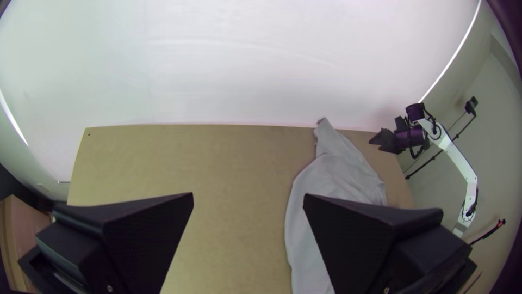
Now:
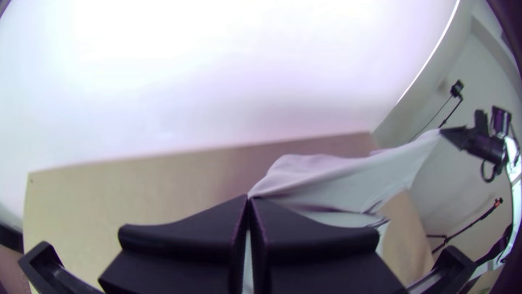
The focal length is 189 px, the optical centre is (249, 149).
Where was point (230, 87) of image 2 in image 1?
[272, 79]
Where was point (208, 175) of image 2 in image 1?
[248, 142]
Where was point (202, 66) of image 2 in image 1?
[256, 61]
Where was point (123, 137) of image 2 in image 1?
[187, 105]
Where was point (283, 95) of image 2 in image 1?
[310, 89]
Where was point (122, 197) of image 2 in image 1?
[178, 150]
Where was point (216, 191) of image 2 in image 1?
[253, 154]
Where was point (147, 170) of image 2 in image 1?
[201, 132]
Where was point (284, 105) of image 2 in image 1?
[310, 98]
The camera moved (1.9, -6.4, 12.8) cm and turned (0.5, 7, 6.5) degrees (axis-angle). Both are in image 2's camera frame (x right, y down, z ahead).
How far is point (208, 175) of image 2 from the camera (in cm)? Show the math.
In image 1: (248, 142)
Lens distortion: small
Without the rotation = (248, 142) rotated by (-0.5, -7, -6.5) degrees = (224, 145)
Shift in y = 145 - 175 = -30 px
Pixels from centre = 145 - 149 = -4 px
Depth = (focal length · move down - pixels from centre · move ahead) / shift = (189 · (-6.4) - (-4) · 12.8) / (-30) = (-1209.6 - (-51.2)) / (-30) = -1158.4 / (-30) = 38.6 cm
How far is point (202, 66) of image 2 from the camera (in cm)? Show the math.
In image 1: (256, 61)
Lens distortion: too large to triangulate
Depth by eye ≈ 26.9 cm
